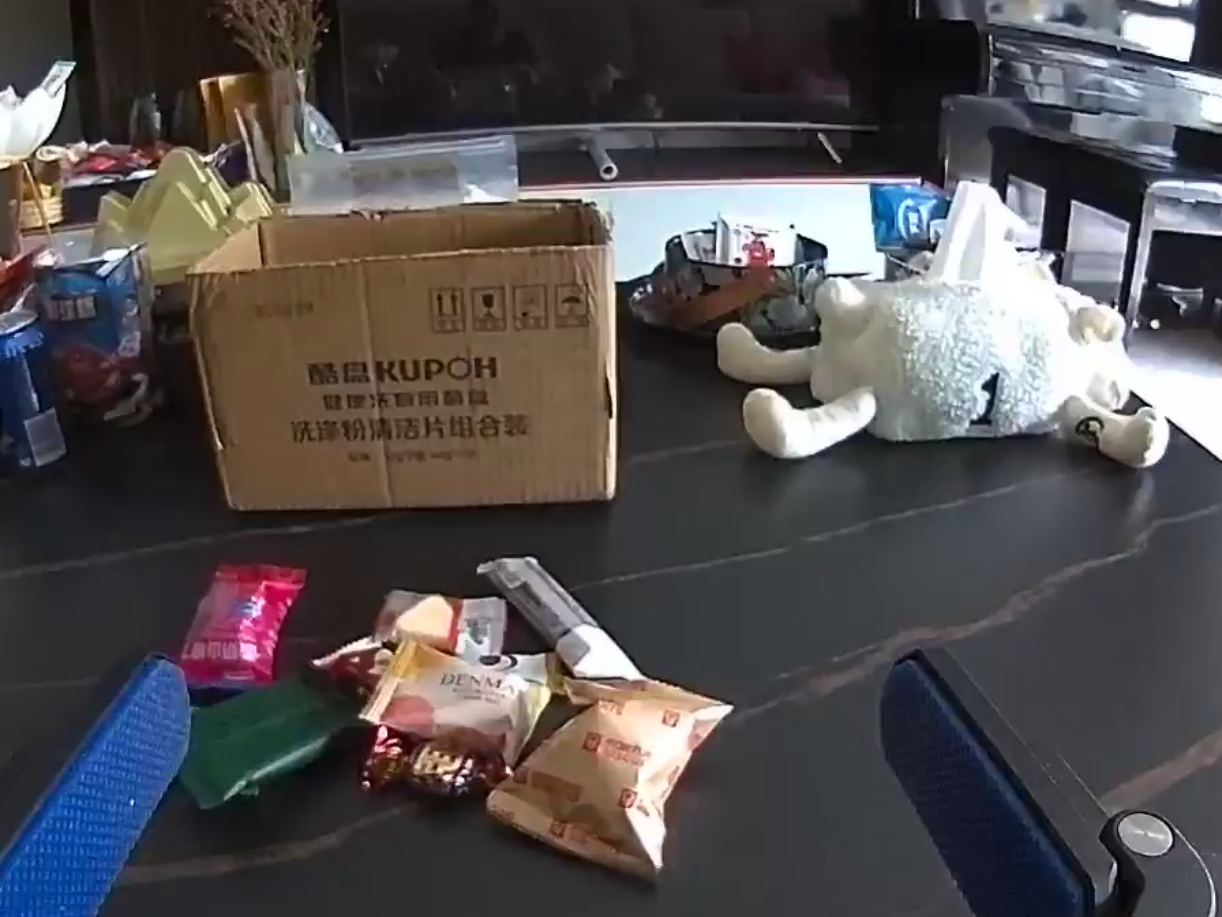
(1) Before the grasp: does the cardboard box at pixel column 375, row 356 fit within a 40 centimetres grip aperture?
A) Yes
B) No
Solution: A
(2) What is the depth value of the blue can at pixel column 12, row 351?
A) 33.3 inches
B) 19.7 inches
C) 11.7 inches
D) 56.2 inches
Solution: B
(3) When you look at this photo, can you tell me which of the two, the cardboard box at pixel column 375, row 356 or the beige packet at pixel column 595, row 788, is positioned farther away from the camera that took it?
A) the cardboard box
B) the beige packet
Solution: A
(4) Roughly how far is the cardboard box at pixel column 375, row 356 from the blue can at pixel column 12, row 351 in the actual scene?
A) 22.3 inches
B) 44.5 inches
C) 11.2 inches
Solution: C
